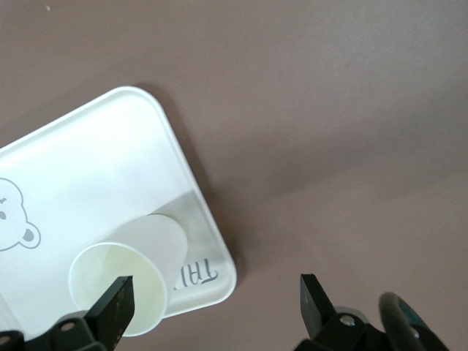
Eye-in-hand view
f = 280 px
Someone sees this photo reflected in a mirror. Which half, right or left, should they look at to find the part of the tray seen at column 88, row 183?
right
With the camera's rightward direction counted as positive, is the sideways correction the gripper needs to line up with the cup seen at column 152, row 247 positive or negative?
negative
